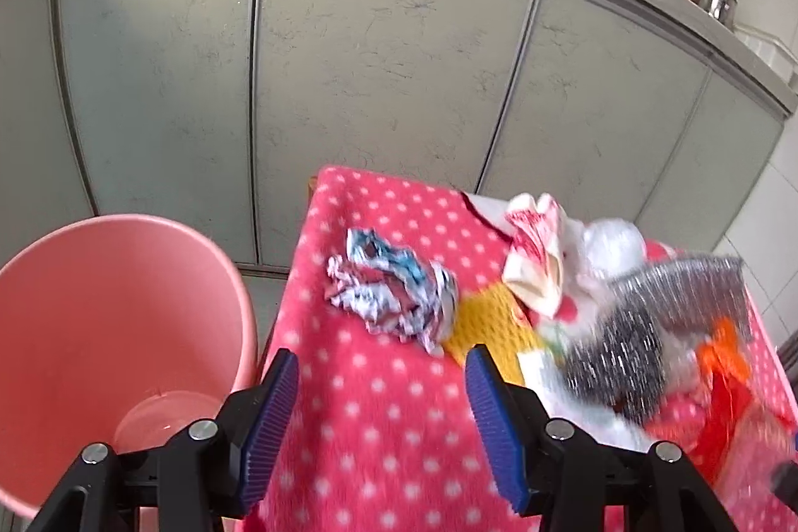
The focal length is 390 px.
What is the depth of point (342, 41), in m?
0.49
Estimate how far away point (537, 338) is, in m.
0.21
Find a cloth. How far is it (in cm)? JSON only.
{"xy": [406, 298], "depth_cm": 18.9}
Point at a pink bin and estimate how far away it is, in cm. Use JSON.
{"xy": [119, 333], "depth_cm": 28.8}
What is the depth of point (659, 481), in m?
0.05
